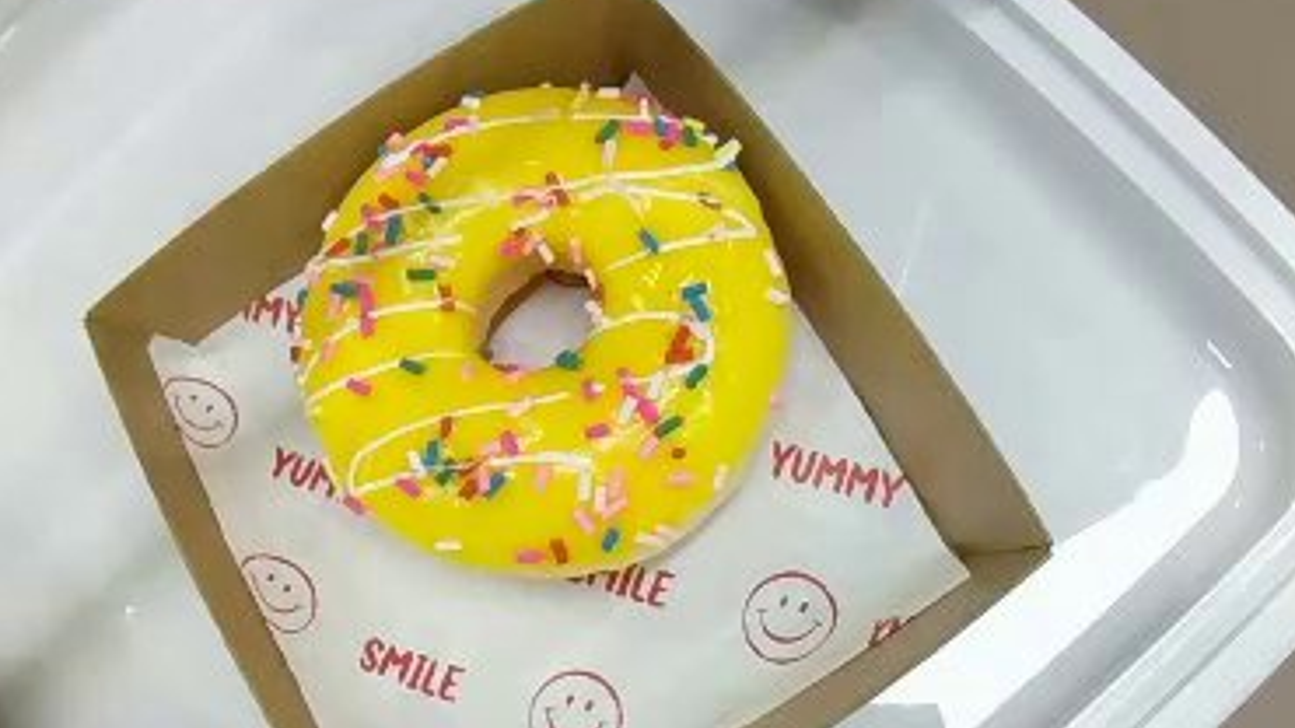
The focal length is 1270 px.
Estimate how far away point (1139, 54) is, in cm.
24.7
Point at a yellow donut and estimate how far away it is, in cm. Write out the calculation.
Pixel: (551, 470)
Endpoints: (507, 570), (581, 89)
Span in pixels = sqrt((581 - 507)**2 + (570 - 89)**2) = 487 px
Physical span ~ 9.0 cm
Depth = focal length * physical span / span in pixels = 1270 * 9.0 / 487 = 23.5 cm
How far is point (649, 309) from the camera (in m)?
0.22
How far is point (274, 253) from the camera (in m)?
0.25
